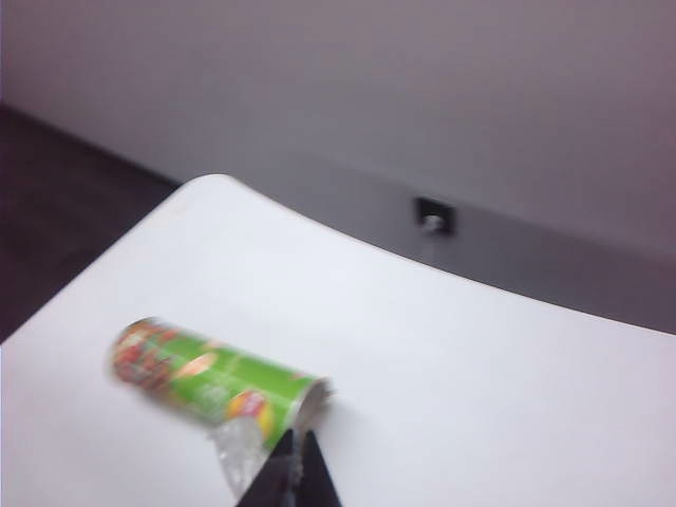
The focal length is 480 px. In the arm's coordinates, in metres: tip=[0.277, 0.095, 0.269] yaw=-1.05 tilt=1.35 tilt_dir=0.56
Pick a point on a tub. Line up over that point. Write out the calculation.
Tub: at (212, 374)
Spot straight below the gripper: below the picture
Error right in the picture ~ -0.155 m
Error up in the picture ~ 0.182 m
Picture right, in the arm's axes = (cos(yaw), sin(yaw)) = (cos(-1.05), sin(-1.05)) = (0.498, -0.867)
Picture up, in the arm's axes = (-sin(yaw), cos(yaw)) = (0.867, 0.498)
Move = error right * picture right + error up * picture up = -0.155 * (0.498, -0.867) + 0.182 * (0.867, 0.498) = (0.081, 0.225) m
New position = tip + move = (0.277, 0.095) + (0.081, 0.225) = (0.358, 0.320) m
Distance to move = sqrt(0.081**2 + 0.225**2) = 0.239 m
Already lined up (within 0.02 m)? 0.239 >= 0.02, so no
